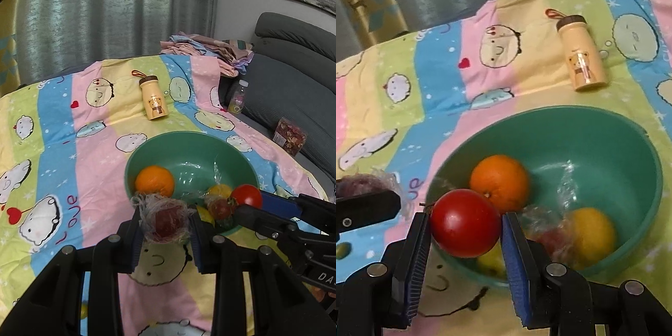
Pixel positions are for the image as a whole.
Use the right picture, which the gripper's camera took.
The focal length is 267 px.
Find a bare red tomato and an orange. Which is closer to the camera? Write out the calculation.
Bare red tomato: at (465, 223), depth ≈ 11.0 cm
Orange: at (500, 181), depth ≈ 26.1 cm
Comparison: 11.0 < 26.1
Closer to the camera: bare red tomato
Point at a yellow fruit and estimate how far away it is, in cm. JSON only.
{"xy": [591, 236], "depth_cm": 17.5}
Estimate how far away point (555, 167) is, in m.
0.30
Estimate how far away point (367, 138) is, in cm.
66.6
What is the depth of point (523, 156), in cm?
30.9
